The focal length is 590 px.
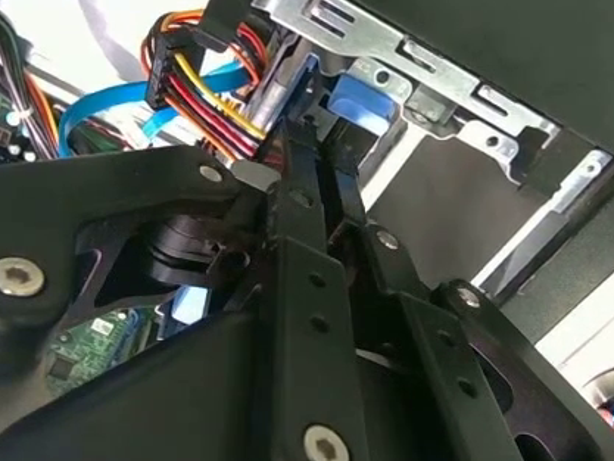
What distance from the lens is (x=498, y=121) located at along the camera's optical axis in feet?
0.483

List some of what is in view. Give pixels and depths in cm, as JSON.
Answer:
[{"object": "blue carrier", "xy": [352, 111], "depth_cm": 15.2}]

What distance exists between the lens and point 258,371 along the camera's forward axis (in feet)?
0.263

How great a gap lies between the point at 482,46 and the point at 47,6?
249 millimetres

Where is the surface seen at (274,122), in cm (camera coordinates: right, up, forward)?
(-1.0, 3.1, 16.8)

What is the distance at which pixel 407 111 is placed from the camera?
6.25 inches

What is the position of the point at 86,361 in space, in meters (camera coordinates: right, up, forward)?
(-0.157, -0.093, 0.410)

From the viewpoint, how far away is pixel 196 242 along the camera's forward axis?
11.4 centimetres

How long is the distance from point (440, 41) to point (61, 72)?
248mm

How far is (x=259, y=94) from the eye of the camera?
193mm

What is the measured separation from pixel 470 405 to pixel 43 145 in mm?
232

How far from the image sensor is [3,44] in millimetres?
231

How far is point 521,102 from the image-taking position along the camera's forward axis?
139mm

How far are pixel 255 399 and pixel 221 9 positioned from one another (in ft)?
0.297

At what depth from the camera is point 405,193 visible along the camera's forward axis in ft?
1.001

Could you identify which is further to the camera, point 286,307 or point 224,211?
point 224,211

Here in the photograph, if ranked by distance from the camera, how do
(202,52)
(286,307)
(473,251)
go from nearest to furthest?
(286,307) < (202,52) < (473,251)

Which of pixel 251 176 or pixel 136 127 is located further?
pixel 136 127
